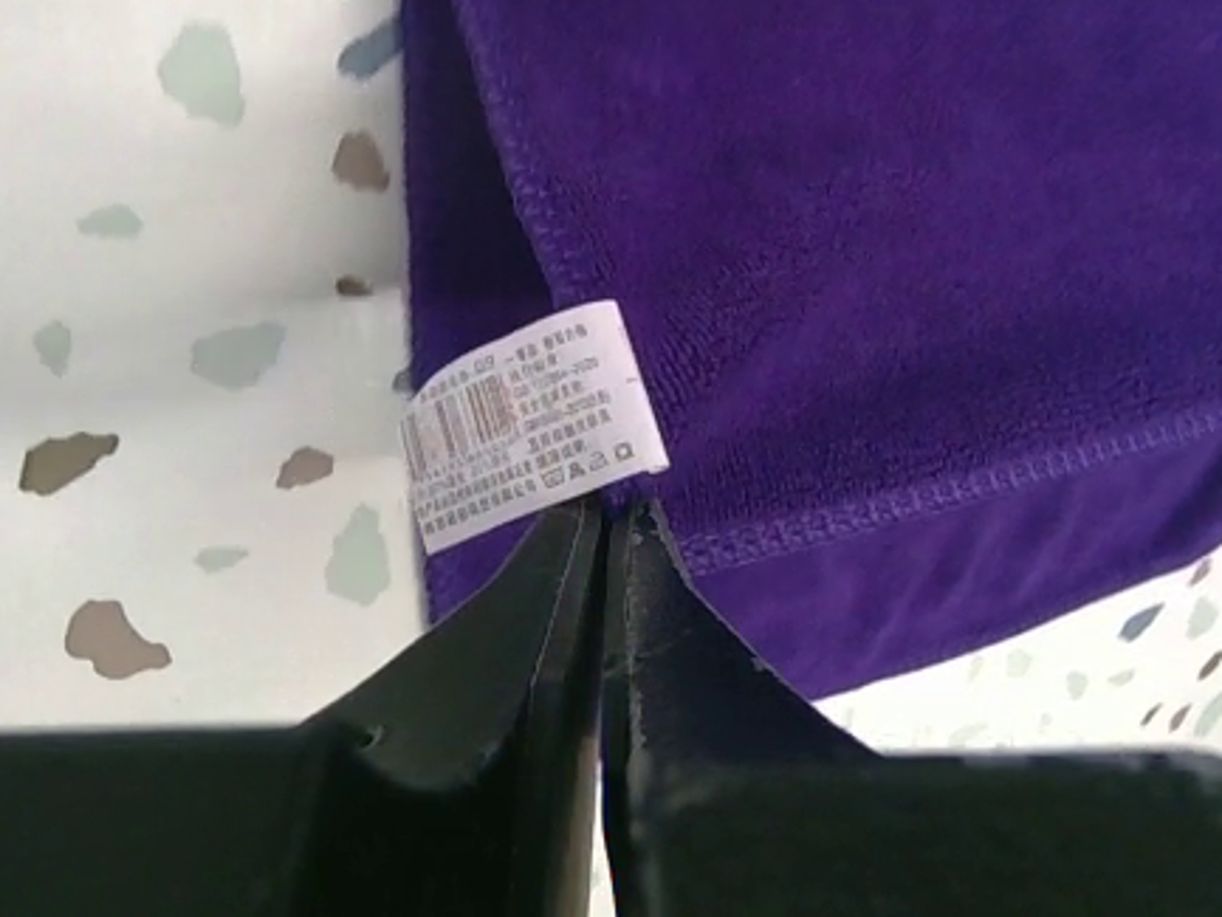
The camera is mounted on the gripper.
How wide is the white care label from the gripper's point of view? Approx. 2.0 cm.
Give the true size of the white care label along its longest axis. Approx. 3.1 cm.
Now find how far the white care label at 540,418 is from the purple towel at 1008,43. Approx. 14.9 cm.
